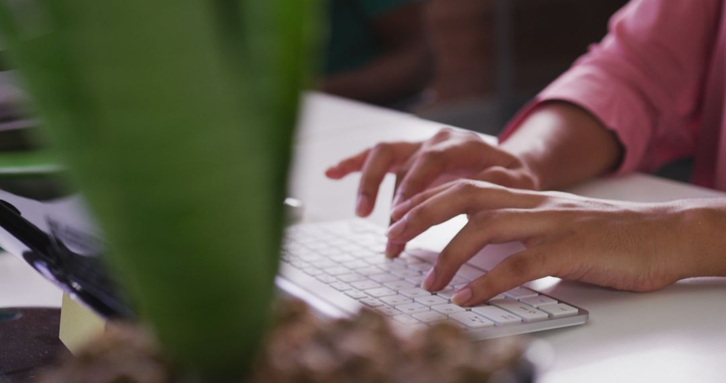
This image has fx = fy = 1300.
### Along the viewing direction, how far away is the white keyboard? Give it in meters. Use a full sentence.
The white keyboard appears at a camera distance of 0.768 m.

